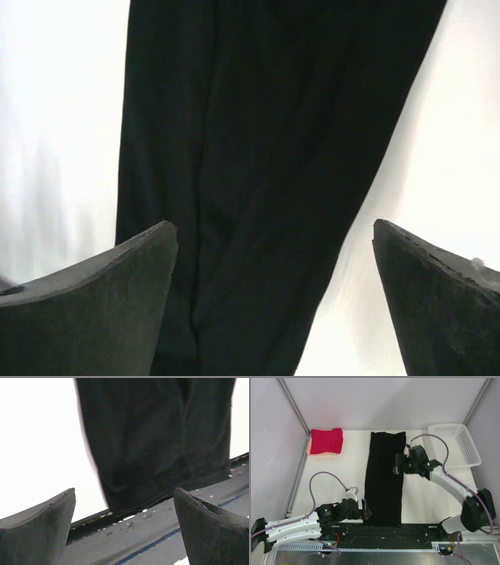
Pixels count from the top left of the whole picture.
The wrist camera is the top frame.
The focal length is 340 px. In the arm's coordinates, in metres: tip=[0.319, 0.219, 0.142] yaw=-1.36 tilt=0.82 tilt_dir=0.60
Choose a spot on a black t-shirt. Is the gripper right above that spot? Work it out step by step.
Black t-shirt: at (269, 117)
Spot straight below the gripper: (332, 191)
Gap right in the picture: about -0.051 m
Gap up in the picture: about 0.057 m
Picture right, in the arm's axes = (cos(yaw), sin(yaw)) = (cos(-1.36), sin(-1.36)) = (0.209, -0.978)
Picture up, in the arm's axes = (-sin(yaw), cos(yaw)) = (0.978, 0.209)
Move = gap right * picture right + gap up * picture up = -0.051 * (0.209, -0.978) + 0.057 * (0.978, 0.209) = (0.045, 0.062) m
New position = tip + move = (0.319, 0.219) + (0.045, 0.062) = (0.364, 0.281) m
Distance to move = sqrt(0.045^2 + 0.062^2) = 0.077 m
Lined up (within 0.02 m)? 0.077 >= 0.02, so no
